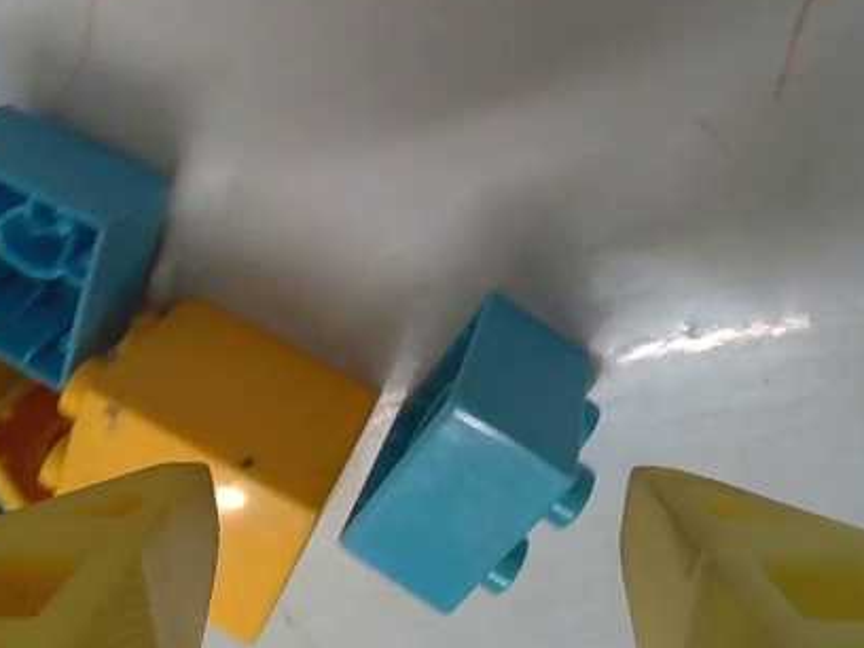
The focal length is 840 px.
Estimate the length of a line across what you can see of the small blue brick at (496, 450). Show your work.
True span ≈ 4.3 cm
Endpoints: (405, 587), (569, 341)
Span in pixels = √((569 − 405)² + (587 − 341)²) = 296 px
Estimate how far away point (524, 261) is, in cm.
12.9
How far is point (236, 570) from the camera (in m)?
0.124
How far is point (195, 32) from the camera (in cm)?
12.9
